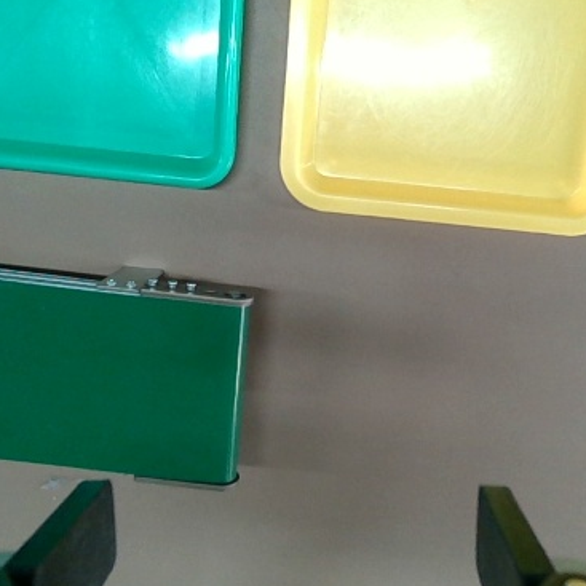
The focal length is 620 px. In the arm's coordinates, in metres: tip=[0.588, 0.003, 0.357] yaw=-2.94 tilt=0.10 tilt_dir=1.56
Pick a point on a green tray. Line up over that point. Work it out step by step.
Green tray: at (74, 16)
Going straight down, the gripper lands at: (334, 255)
Error right in the image ~ -0.199 m
Error up in the image ~ 0.190 m
Image right, in the arm's axes = (cos(yaw), sin(yaw)) = (cos(-2.94), sin(-2.94)) = (-0.980, -0.200)
Image up, in the arm's axes = (-sin(yaw), cos(yaw)) = (0.200, -0.980)
Move = error right * image right + error up * image up = -0.199 * (-0.980, -0.200) + 0.190 * (0.200, -0.980) = (0.233, -0.146) m
Target = tip + move = (0.588, 0.003) + (0.233, -0.146) = (0.821, -0.143) m
Distance to move = sqrt(0.233**2 + (-0.146)**2) = 0.275 m
Lined up before moving (within 0.02 m)? 0.275 >= 0.02, so no
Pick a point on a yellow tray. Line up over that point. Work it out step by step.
Yellow tray: at (475, 26)
Going straight down, the gripper lands at: (334, 255)
Error right in the image ~ 0.109 m
Error up in the image ~ 0.179 m
Image right, in the arm's axes = (cos(yaw), sin(yaw)) = (cos(-2.94), sin(-2.94)) = (-0.980, -0.200)
Image up, in the arm's axes = (-sin(yaw), cos(yaw)) = (0.200, -0.980)
Move = error right * image right + error up * image up = 0.109 * (-0.980, -0.200) + 0.179 * (0.200, -0.980) = (-0.071, -0.197) m
Target = tip + move = (0.588, 0.003) + (-0.071, -0.197) = (0.517, -0.194) m
Distance to move = sqrt((-0.071)**2 + (-0.197)**2) = 0.209 m
Lined up before moving (within 0.02 m)? 0.209 >= 0.02, so no
